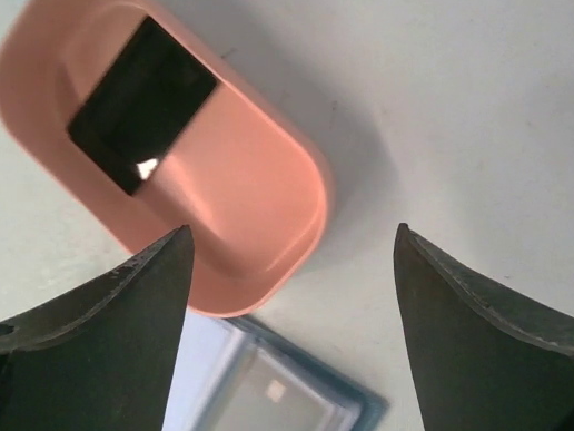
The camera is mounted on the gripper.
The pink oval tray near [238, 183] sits 27.0cm from the camera.
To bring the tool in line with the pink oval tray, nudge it left.
